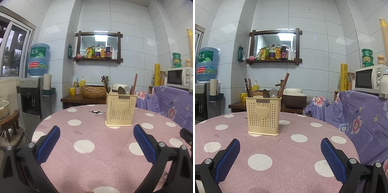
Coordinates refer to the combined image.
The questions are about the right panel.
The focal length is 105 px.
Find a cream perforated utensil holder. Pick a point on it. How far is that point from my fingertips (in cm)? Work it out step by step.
Where the fingertips would meet: at (280, 138), depth: about 12.9 cm
Cream perforated utensil holder: at (263, 116), depth: about 41.0 cm
Ahead = object depth - fingertip depth = 41.0 - 12.9 = 28.1 cm
Right of the fingertips: about -6.8 cm
Down from the fingertips: about -0.9 cm
Distance = sqrt(ahead^2 + right^2 + down^2) = sqrt(28.1^2 + (-6.8)^2 + (-0.9)^2) = 28.9 cm
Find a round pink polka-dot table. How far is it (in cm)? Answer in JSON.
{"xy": [280, 170], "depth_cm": 23.2}
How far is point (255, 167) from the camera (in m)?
0.235
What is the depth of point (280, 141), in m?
0.379
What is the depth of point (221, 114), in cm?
116.0
